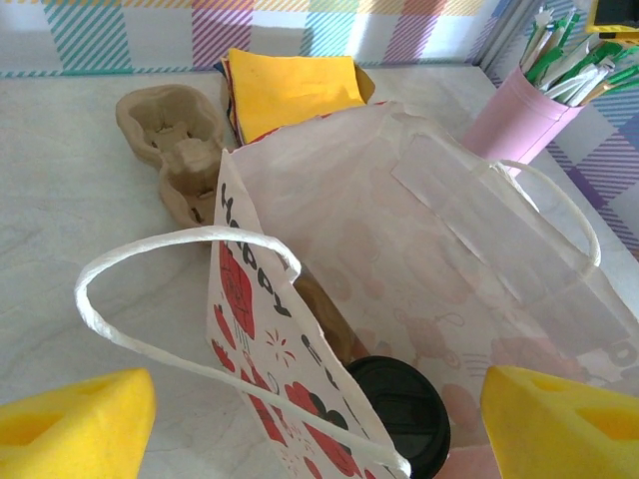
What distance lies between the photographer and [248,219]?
157 millimetres

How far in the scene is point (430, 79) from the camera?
730 mm

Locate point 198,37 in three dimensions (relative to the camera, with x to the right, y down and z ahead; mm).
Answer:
(-168, -296, 566)

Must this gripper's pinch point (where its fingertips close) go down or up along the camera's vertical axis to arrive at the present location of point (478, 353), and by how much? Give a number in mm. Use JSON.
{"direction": "down", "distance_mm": 43}

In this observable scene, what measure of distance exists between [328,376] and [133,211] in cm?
36.6

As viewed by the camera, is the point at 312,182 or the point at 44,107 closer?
the point at 312,182

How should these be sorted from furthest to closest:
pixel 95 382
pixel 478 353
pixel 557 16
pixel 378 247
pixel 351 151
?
pixel 557 16 → pixel 378 247 → pixel 478 353 → pixel 351 151 → pixel 95 382

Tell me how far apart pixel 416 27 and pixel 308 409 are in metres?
0.723

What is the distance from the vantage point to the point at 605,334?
0.646 ft

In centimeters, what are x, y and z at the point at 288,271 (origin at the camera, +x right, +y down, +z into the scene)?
(-1.0, 1.2, 14.6)

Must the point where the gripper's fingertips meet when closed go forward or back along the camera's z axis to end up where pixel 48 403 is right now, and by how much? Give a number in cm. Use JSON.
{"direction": "back", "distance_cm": 2.0}

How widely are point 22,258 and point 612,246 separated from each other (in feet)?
2.573

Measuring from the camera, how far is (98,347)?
0.357 meters

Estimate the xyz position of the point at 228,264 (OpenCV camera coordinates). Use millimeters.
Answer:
(-44, 12, 203)

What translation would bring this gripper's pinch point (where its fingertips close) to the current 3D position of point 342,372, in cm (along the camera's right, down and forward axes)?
(0.9, 1.1, 4.5)

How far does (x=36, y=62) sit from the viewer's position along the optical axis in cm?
51.2

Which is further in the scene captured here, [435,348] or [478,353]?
[435,348]

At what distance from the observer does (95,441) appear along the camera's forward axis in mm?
70

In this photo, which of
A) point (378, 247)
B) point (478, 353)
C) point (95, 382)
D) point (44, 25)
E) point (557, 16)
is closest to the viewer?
point (95, 382)

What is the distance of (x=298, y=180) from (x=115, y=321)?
25.5cm

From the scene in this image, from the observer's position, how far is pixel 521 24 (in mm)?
750

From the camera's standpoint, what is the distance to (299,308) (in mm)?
143

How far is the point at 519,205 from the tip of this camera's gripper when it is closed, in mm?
167

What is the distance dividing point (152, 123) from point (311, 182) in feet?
1.031

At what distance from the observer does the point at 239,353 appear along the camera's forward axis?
266mm

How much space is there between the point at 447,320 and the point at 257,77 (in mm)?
394

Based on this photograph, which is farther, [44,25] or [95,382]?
[44,25]
